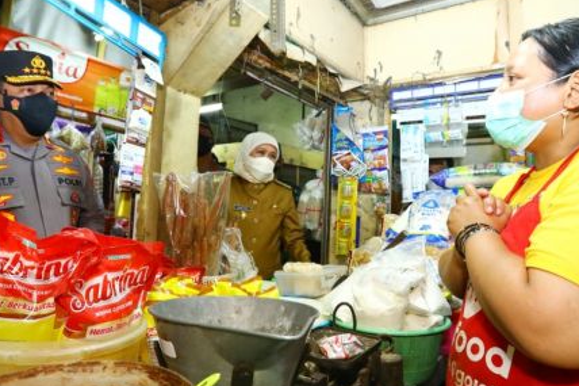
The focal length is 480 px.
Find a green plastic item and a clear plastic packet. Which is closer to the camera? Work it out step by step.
Green plastic item: at (411, 348), depth ≈ 107.3 cm
Clear plastic packet: at (195, 217), depth ≈ 139.2 cm
Comparison: 107.3 < 139.2
Closer to the camera: green plastic item
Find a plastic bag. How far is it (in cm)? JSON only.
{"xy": [391, 290], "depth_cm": 113.3}
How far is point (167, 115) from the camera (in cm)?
175.3
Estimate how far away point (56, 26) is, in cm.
155.5
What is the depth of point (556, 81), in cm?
82.8
